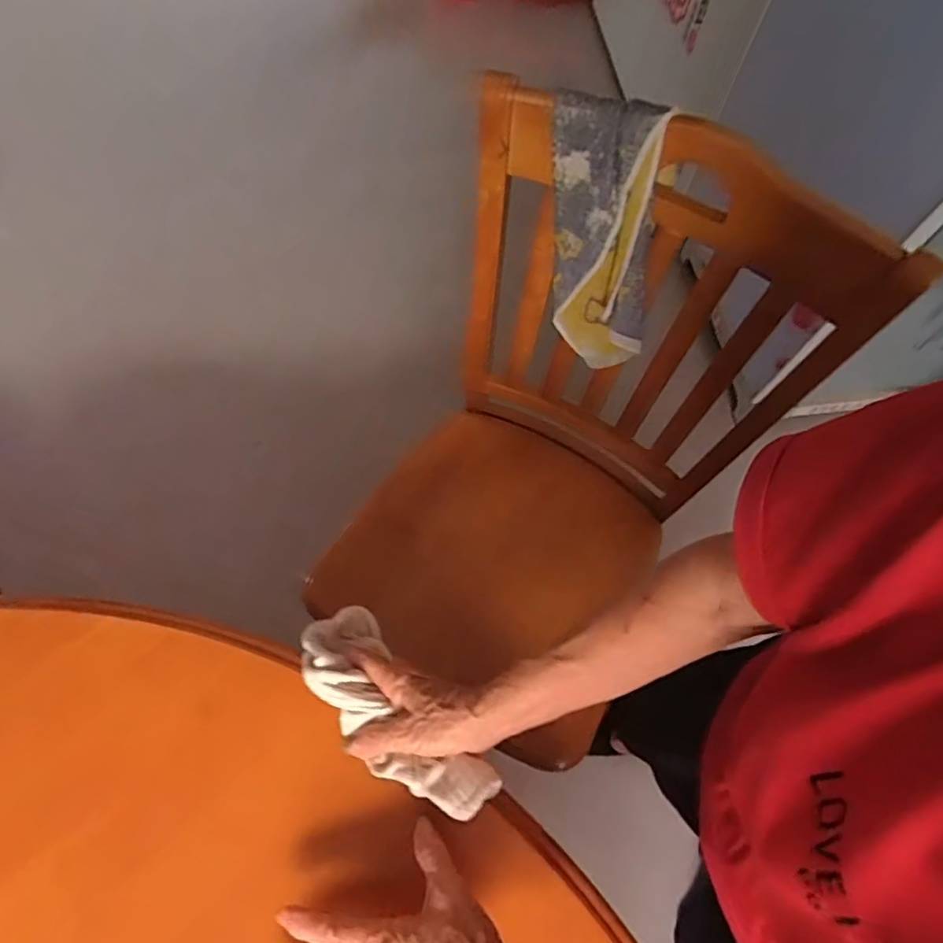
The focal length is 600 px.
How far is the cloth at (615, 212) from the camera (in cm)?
62.2
